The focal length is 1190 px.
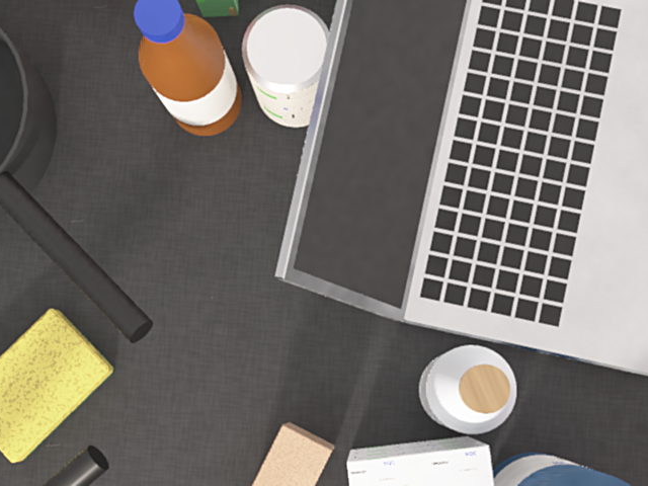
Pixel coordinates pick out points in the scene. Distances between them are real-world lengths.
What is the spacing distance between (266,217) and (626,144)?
0.294 metres

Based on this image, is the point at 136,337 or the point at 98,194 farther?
the point at 98,194

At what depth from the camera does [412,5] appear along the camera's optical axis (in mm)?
893

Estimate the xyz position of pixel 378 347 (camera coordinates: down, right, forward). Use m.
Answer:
(0.084, 0.043, 0.959)

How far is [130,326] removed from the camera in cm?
84.3

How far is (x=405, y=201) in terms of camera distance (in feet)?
3.032

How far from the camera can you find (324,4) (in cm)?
99.7

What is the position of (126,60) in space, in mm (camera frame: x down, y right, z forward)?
(-153, -166, 997)

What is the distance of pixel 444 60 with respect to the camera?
0.951m

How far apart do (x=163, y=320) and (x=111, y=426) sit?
0.095 m

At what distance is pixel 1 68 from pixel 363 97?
1.103 ft

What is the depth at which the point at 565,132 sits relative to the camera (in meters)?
0.963

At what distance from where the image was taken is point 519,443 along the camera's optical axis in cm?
94.6

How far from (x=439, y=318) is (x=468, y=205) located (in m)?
0.094

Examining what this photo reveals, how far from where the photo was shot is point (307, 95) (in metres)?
0.889

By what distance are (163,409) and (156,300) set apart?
0.291 feet

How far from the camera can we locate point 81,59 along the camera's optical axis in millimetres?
998

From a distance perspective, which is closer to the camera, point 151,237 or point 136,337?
point 136,337

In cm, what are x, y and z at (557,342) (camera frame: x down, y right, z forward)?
(7.8, 18.3, 94.3)

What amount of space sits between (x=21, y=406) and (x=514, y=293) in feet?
1.311
